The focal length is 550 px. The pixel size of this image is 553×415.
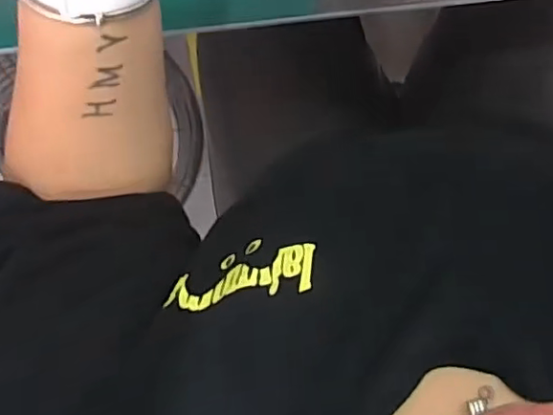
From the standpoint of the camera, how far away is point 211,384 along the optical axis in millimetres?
266

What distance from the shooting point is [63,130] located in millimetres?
338

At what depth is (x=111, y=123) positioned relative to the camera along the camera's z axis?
33.3 centimetres

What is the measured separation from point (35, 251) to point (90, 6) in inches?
5.61

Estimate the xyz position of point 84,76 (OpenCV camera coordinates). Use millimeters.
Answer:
(-95, -71, 311)

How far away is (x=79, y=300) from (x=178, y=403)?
0.090 metres

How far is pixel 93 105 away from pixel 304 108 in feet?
1.511

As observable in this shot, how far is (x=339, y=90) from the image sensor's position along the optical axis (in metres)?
0.773

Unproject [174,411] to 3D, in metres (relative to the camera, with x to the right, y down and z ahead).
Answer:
(-0.038, 0.082, 0.262)

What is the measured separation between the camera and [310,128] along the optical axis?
0.763m

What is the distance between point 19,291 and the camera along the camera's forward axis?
334 millimetres

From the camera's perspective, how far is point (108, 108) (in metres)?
0.328

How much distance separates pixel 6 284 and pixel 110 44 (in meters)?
0.138

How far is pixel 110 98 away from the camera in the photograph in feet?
1.061

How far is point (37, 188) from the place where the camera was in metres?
0.361

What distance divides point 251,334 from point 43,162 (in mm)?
164

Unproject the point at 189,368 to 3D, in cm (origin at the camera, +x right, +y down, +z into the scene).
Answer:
(-3.4, 6.9, 27.6)
